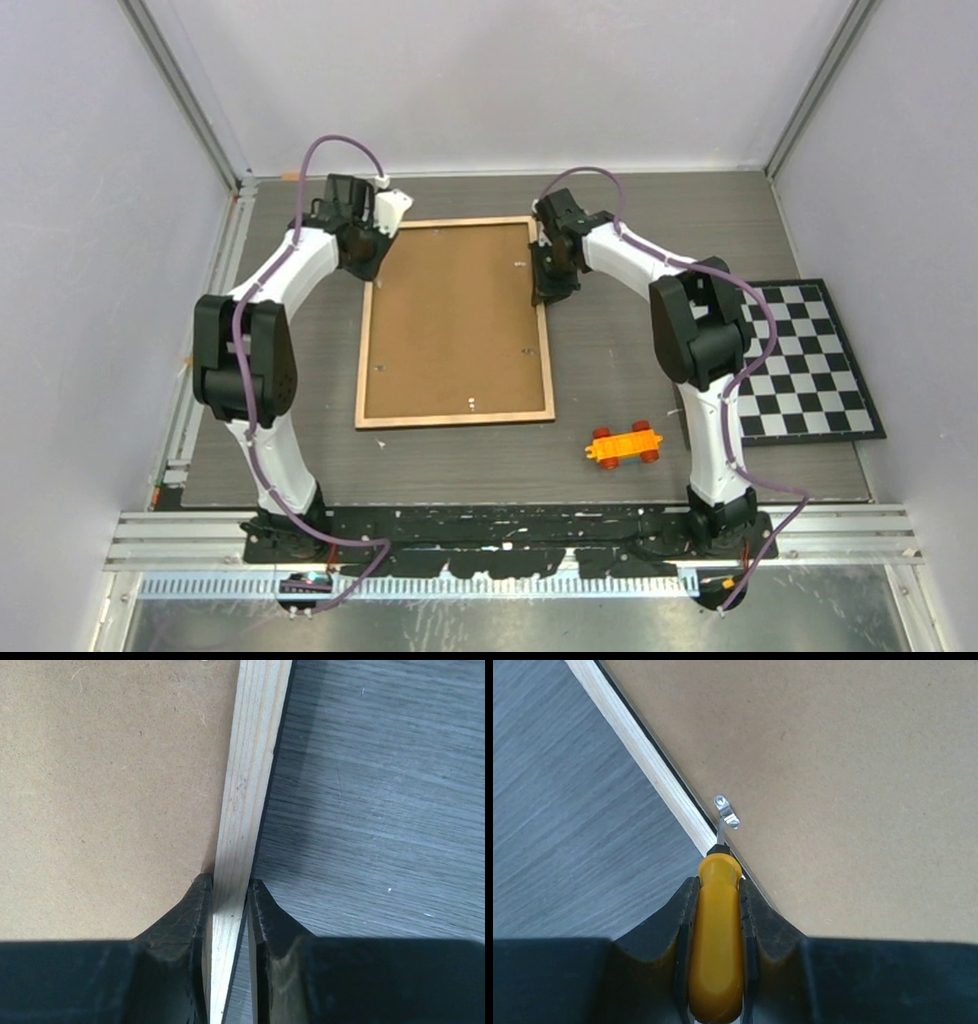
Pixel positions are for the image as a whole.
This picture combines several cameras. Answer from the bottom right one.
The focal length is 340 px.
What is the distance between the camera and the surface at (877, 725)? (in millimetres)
about 181 mm
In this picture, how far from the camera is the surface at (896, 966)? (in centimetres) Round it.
about 3 cm
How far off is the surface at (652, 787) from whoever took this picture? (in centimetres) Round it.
about 22 cm
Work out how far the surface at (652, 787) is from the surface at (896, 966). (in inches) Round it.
about 8 in
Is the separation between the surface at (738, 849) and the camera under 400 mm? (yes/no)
yes
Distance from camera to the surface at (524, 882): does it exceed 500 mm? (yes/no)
no
